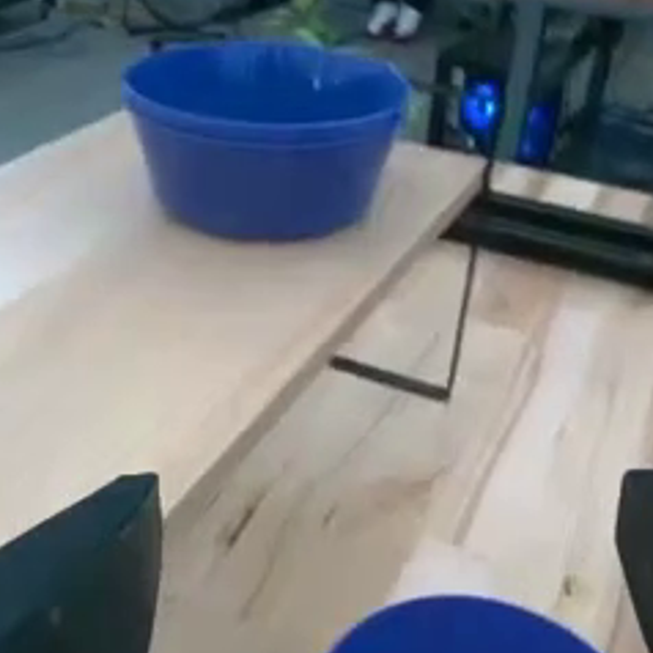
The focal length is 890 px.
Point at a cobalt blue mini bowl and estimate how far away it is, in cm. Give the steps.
Position in the image: (253, 171)
Edge pixels: (141, 141), (390, 141)
Apparent size = 390 - 141 = 249 px
Actual size ≈ 10.2 cm
Distance = focal length × actual size / apparent size = 890 × 10.2 / 249 = 36.5 cm
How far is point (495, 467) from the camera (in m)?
0.496
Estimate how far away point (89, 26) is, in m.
4.337
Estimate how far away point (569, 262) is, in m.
0.709
